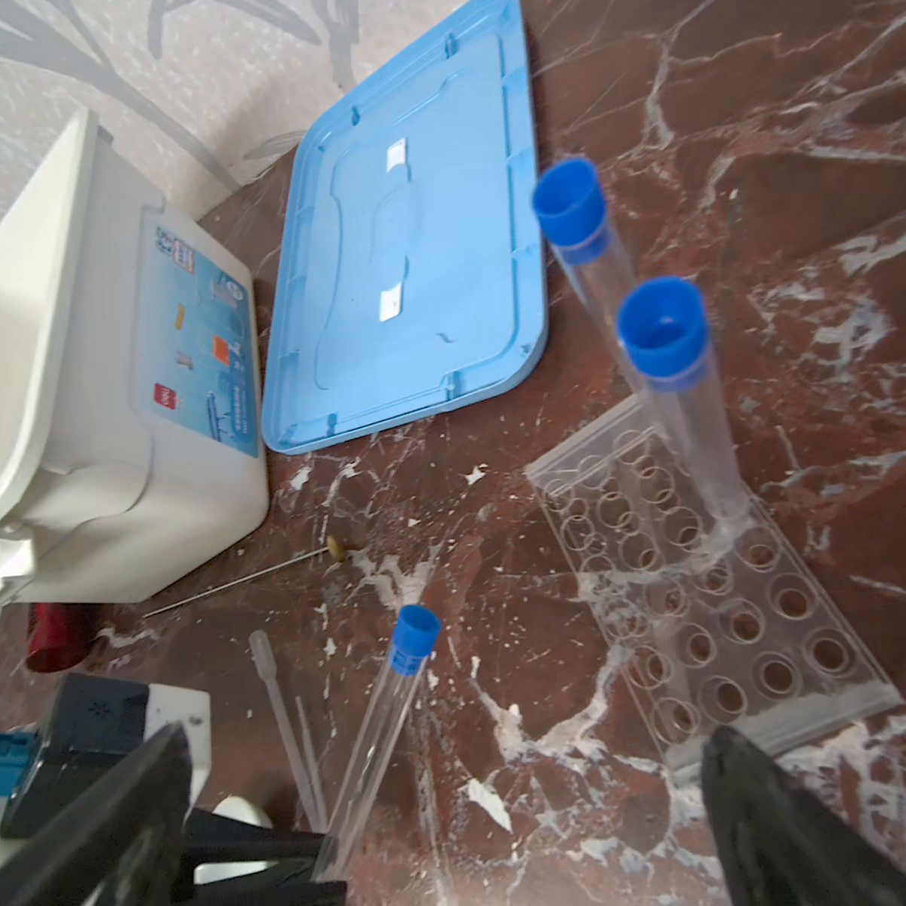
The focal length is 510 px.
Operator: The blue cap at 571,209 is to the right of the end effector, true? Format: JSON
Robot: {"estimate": true}
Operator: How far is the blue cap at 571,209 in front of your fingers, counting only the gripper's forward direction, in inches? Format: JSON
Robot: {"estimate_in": 2.5}
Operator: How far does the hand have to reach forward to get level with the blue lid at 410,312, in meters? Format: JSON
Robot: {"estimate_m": 0.314}
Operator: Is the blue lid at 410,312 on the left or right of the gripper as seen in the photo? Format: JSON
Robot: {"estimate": "left"}
